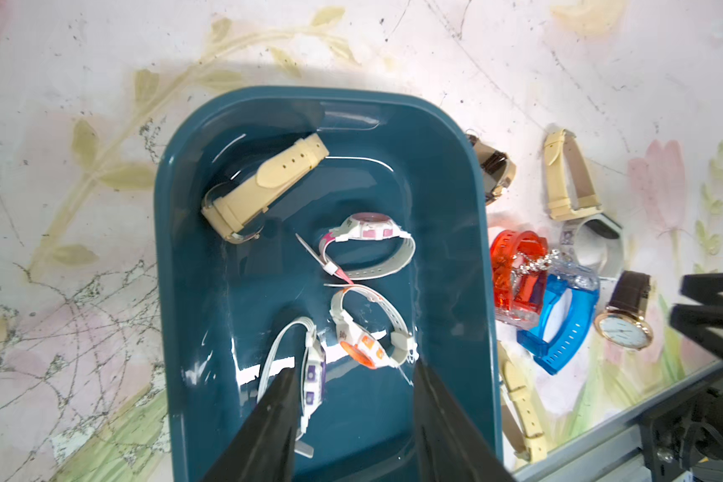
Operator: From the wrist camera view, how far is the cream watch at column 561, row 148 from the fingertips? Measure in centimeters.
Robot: 26.6 centimetres
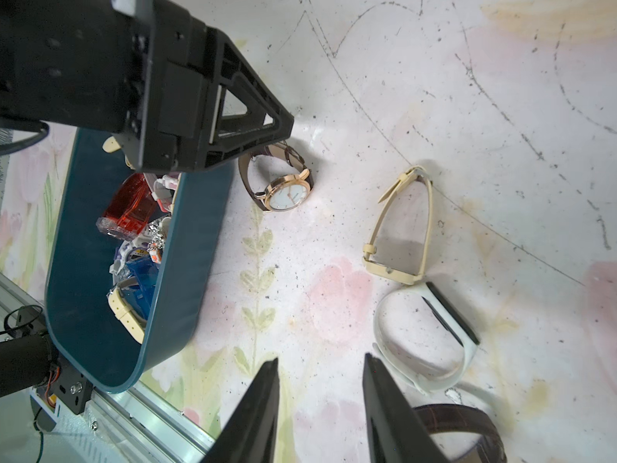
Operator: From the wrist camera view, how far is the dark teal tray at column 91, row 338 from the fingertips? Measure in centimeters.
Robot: 30.4 centimetres
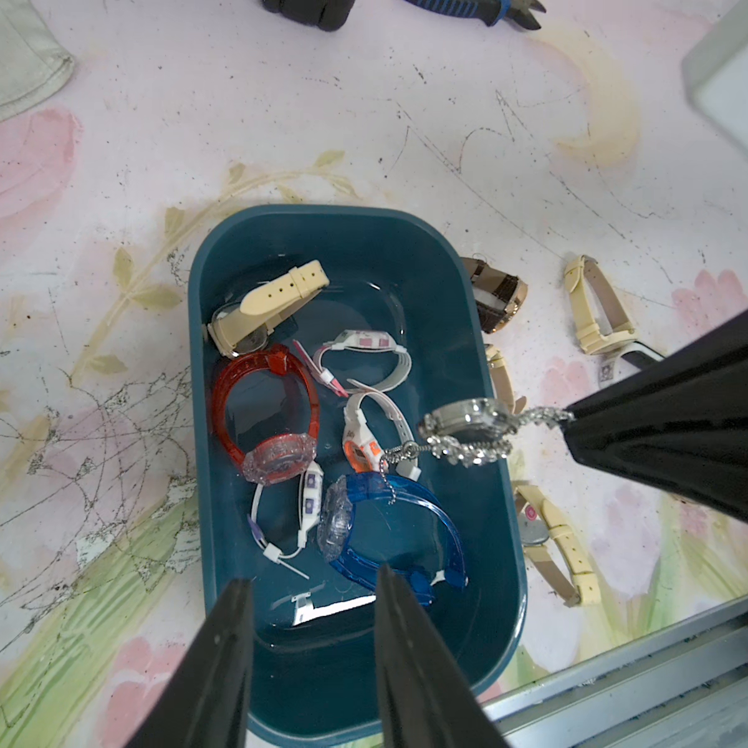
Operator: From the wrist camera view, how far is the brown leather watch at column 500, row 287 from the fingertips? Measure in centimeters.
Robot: 29.4 centimetres
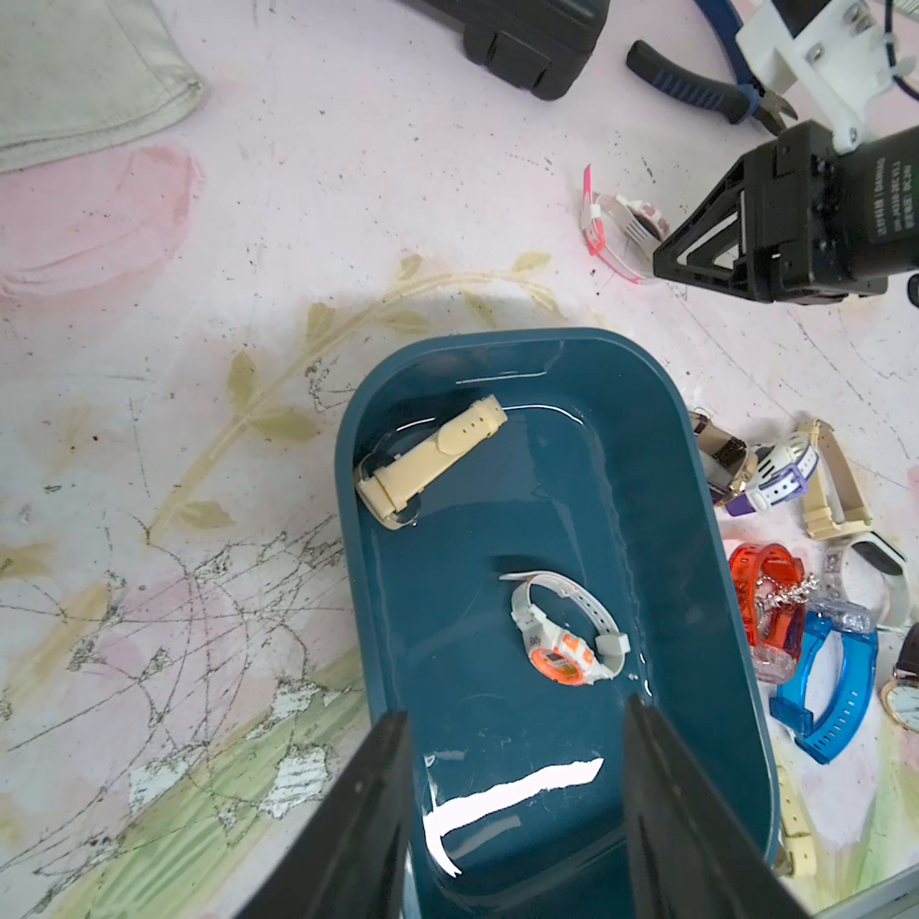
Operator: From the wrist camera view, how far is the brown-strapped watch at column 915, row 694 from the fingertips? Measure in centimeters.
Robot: 36.1 centimetres
